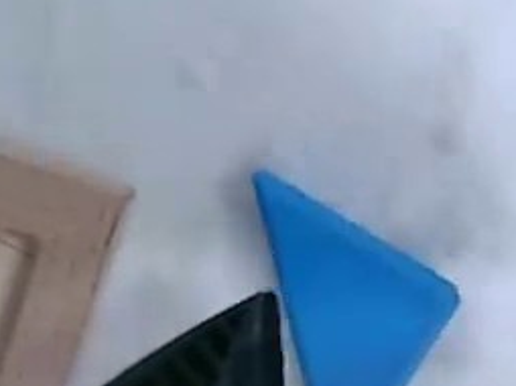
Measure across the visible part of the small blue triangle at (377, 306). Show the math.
Actual span: about 2.3 cm
Opposite edges: (291, 329), (454, 286)
Apparent span = sqrt((454 - 291)^2 + (329 - 286)^2) = 169 px
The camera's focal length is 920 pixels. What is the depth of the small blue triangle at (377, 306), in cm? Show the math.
Distance from the camera = focal length * actual span / apparent span = 920 * 2.3 / 169 = 12.5 cm
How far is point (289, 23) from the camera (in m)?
0.129
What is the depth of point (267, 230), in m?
0.127
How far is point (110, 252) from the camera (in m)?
0.134
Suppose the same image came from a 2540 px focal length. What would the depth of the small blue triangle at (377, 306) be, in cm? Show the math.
Distance from the camera = focal length * actual span / apparent span = 2540 * 2.3 / 169 = 34.6 cm
